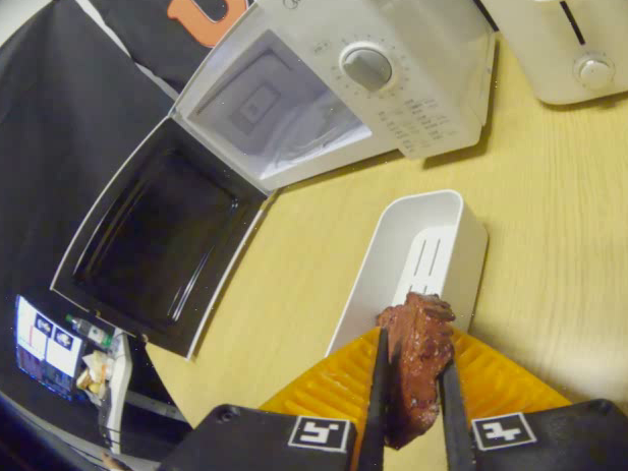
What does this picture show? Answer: A gripper with orange fingers holds a brown, meat-like piece above a white slotted tray on a light wooden surface, beside an open white microwave.
Does point (307,313) appear deeper in the image than point (208,131)? Answer: no
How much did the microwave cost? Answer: Can't tell from the photo.
depth of point (347,28)
Answer in cm. Reply in plain English. Answer: About 19.0 cm from the camera.
depth check: point (525,44) vs point (291,340), which is farther
Reply in plain English. Answer: I think point (291,340).
is the ribbed white tray near (420,257) closer than 10 cm to the camera Answer: no
